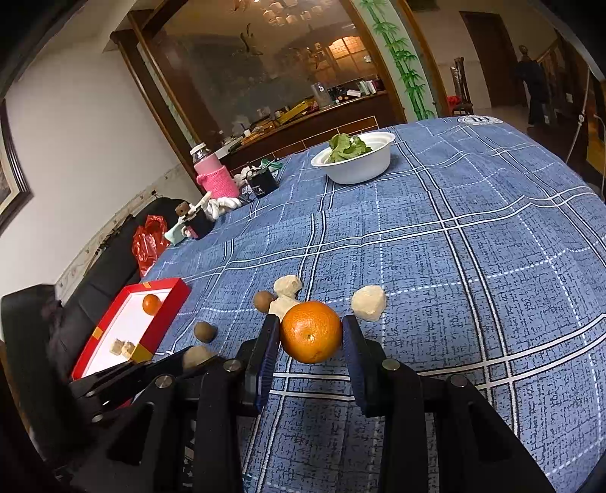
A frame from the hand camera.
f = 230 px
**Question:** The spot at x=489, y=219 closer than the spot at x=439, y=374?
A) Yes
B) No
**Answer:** B

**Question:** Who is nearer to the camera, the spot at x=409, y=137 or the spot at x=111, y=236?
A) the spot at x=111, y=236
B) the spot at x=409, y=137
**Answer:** B

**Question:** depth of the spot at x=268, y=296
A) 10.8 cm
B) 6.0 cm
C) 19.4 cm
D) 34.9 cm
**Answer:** C

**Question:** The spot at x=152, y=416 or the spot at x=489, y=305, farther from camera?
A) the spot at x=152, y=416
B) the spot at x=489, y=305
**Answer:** B

